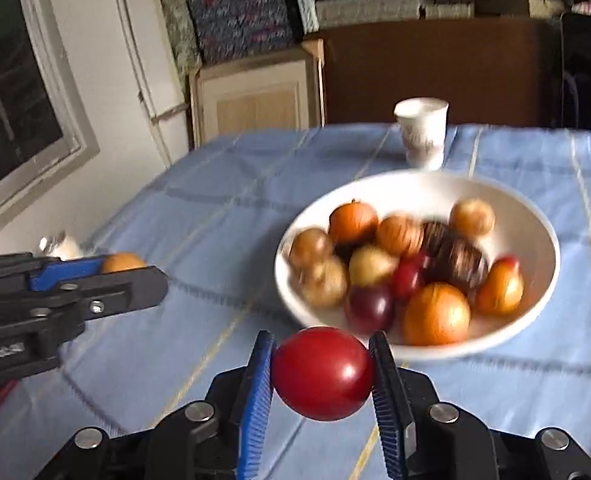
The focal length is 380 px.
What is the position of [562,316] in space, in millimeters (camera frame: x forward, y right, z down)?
(249, 220, 63)

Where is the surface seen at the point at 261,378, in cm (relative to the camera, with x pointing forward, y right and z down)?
(9.8, -1.0, 3.8)

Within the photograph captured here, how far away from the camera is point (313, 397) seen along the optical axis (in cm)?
10.3

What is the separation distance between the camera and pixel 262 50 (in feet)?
4.87

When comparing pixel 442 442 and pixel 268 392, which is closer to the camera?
pixel 442 442

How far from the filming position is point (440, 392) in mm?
234

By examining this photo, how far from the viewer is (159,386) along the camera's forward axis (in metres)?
0.30

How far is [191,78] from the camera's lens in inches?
62.33

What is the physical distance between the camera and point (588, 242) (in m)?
0.30

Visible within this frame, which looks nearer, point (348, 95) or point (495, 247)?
point (495, 247)

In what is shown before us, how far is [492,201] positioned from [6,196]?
149.4 cm

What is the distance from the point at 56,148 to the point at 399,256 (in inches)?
58.02

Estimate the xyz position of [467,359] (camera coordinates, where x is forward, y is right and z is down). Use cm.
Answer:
(24.9, 12.7, 8.9)

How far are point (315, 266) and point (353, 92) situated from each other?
46.41 inches

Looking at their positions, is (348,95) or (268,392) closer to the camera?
(268,392)

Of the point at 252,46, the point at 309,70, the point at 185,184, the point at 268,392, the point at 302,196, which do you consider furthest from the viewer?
the point at 252,46

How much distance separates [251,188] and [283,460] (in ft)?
1.34

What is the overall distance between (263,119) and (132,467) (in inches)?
59.53

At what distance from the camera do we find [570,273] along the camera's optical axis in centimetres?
28.1

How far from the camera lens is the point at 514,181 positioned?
0.42 meters

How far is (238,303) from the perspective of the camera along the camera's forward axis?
1.181 ft

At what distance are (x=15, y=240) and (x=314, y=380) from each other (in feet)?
4.58

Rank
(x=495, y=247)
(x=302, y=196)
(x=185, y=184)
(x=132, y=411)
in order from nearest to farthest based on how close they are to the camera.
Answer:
(x=132, y=411) < (x=495, y=247) < (x=302, y=196) < (x=185, y=184)
